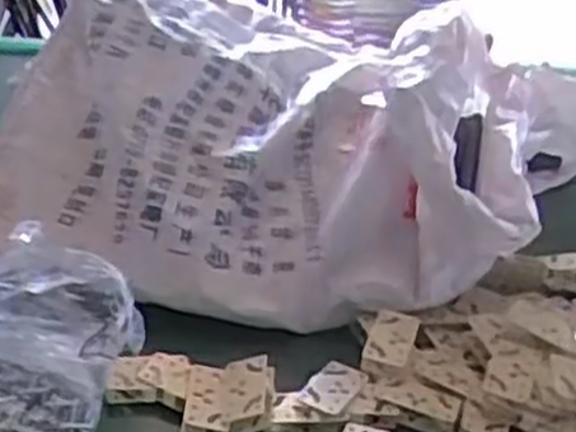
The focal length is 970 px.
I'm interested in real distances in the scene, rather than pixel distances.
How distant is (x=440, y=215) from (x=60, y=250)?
0.392m

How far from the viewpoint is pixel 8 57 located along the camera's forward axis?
5.721 feet

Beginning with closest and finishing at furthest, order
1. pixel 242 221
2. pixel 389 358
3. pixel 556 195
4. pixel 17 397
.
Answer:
pixel 17 397 → pixel 389 358 → pixel 242 221 → pixel 556 195

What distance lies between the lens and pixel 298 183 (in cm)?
113.0

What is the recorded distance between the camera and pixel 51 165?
1.097 metres

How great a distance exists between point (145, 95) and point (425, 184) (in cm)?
32.3

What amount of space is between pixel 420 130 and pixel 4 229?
1.504 ft

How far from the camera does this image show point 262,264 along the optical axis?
1025mm

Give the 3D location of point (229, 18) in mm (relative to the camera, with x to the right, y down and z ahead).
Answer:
(-79, -262, 1312)

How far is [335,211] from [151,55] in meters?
0.286

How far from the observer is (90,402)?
82.5cm

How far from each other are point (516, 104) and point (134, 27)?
1.635 ft

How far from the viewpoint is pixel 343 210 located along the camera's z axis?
104.9 cm

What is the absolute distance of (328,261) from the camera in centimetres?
103.3

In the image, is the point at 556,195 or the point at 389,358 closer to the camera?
the point at 389,358

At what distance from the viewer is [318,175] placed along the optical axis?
1.142 metres

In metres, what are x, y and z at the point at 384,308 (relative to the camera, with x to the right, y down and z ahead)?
(0.099, 0.095, 1.004)

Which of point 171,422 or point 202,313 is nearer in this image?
point 171,422

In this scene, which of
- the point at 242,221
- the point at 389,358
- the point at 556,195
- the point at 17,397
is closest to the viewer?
the point at 17,397

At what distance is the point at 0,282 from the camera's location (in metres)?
0.868

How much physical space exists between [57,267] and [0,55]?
927 mm

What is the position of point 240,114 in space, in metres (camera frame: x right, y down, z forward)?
(-0.056, -0.120, 1.167)
